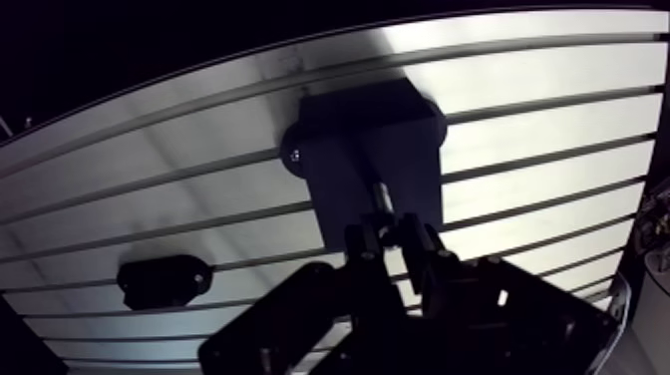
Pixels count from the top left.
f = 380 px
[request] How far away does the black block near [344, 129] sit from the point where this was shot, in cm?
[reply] Maybe 19.5 cm.
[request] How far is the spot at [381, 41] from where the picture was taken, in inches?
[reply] 9.1 in.
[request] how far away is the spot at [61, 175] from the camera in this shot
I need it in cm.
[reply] That's 27.7 cm.
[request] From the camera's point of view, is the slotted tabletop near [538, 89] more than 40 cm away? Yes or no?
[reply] no
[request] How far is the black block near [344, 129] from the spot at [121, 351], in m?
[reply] About 0.433 m, straight-line.
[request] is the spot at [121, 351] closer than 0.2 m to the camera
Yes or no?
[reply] no
